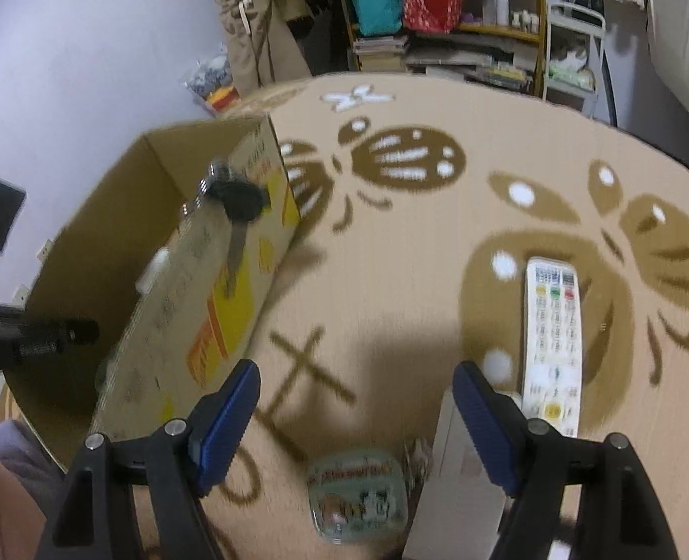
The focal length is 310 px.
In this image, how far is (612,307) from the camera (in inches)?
6.69

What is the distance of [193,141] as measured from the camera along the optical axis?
0.225 meters

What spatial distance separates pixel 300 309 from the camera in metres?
0.228

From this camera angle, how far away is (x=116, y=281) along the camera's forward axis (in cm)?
23.2

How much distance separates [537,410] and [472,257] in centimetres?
12.2

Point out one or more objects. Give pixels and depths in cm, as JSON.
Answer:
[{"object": "white flat box", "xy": [458, 491], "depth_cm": 13.2}, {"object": "small printed tin", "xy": [358, 496], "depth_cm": 13.0}, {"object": "white remote control", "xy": [553, 336], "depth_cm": 16.0}]

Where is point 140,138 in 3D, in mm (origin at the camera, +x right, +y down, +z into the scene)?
(-192, -132, 220)

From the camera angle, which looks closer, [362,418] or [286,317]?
[362,418]

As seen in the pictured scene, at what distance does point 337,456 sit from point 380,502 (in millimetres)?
35

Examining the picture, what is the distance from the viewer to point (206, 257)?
15.9 cm

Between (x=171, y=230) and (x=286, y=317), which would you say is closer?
(x=286, y=317)

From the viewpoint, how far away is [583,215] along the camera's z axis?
218mm

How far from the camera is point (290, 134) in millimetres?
364

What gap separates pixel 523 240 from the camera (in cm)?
21.9

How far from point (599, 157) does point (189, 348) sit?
0.447 metres

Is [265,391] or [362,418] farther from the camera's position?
[265,391]

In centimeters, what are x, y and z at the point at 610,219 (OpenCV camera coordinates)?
(25.2, -5.9, 20.8)
